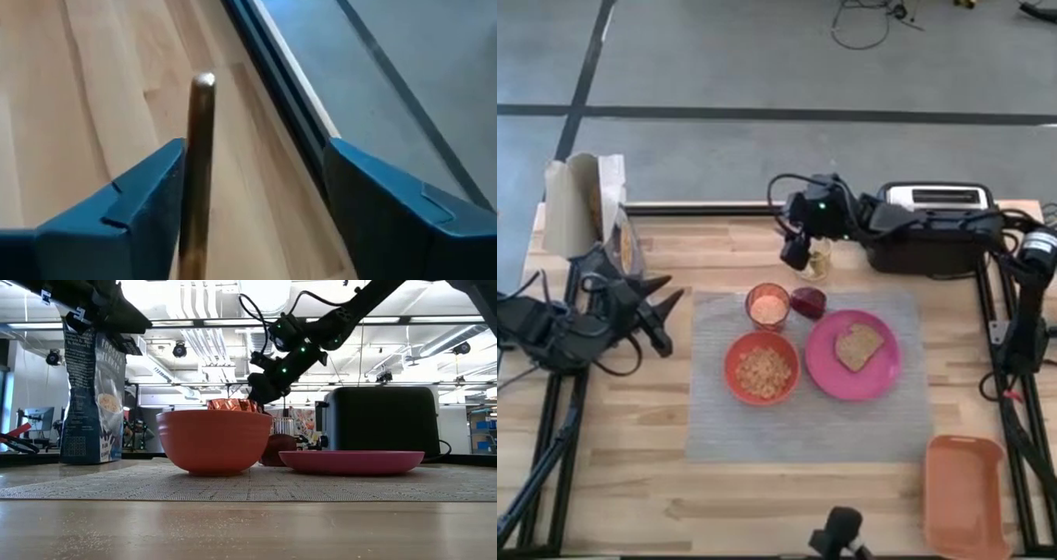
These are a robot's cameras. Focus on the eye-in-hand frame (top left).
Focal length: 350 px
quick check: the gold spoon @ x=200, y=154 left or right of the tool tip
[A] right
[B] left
B
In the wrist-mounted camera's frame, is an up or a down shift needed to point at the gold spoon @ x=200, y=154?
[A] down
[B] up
B
